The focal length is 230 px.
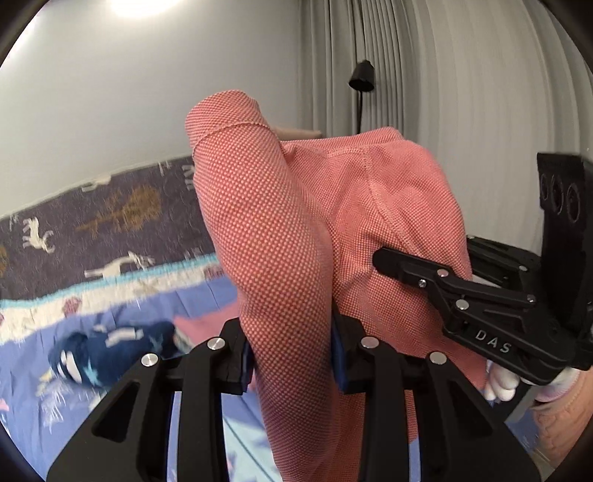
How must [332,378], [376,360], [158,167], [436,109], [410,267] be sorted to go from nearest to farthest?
[376,360], [332,378], [410,267], [436,109], [158,167]

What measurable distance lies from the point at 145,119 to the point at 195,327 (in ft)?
3.681

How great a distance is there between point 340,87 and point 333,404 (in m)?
1.479

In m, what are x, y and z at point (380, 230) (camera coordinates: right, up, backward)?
(0.047, 0.006, -0.123)

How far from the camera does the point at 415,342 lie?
11.4 cm

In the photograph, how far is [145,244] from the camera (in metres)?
0.778

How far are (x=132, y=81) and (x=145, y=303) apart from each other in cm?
113.5

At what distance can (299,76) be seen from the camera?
1.348 meters

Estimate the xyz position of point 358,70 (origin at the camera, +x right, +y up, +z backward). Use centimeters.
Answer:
(29.1, 80.0, -83.6)

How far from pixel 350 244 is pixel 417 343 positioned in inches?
2.91

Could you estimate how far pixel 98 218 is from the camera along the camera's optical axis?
2.404 feet

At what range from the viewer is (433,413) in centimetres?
4.4

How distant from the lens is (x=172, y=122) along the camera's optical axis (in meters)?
0.980

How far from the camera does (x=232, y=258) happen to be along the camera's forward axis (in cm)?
8.3

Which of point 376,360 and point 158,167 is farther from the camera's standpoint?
point 158,167

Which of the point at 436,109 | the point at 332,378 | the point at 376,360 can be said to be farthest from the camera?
the point at 436,109

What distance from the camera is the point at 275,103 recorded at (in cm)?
134.2

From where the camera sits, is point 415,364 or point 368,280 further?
point 368,280

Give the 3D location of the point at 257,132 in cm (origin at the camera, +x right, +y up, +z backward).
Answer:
(-1.7, 4.8, -9.3)

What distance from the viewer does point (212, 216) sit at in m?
0.085

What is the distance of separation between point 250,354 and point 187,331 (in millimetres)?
365

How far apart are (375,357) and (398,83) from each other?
48.03 inches

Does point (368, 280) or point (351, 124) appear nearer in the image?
point (368, 280)
